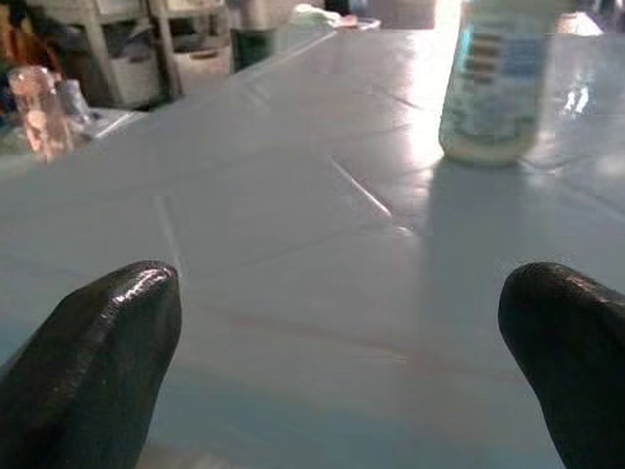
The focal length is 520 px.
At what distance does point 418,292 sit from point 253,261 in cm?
8.0

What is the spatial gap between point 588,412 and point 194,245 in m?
0.215

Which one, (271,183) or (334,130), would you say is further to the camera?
(334,130)

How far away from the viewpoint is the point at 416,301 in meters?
0.219

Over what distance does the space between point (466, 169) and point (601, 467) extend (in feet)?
0.923

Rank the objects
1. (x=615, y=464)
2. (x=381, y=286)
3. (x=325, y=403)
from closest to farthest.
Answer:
1. (x=615, y=464)
2. (x=325, y=403)
3. (x=381, y=286)

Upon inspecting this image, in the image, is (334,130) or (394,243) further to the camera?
(334,130)

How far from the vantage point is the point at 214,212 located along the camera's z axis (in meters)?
0.294

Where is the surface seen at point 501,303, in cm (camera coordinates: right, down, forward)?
(3.8, 1.4, 10.4)

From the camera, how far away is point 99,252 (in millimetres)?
261

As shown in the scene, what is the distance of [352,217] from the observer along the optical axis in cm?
28.5

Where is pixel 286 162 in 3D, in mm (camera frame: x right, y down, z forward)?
(-18, -49, 357)

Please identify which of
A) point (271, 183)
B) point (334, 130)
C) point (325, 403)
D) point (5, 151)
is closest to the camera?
point (325, 403)

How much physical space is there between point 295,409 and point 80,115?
128.8 cm

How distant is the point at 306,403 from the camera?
0.579 ft

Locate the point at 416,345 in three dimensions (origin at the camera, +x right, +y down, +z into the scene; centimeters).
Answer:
(4.0, 4.3, 19.6)

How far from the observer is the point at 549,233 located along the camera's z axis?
26.7cm

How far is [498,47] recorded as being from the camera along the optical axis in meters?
0.280

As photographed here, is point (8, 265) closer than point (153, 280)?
No

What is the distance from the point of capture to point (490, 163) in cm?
31.8

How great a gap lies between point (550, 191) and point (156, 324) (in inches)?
11.05

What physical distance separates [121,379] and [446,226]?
0.227 metres

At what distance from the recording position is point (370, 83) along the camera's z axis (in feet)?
1.769
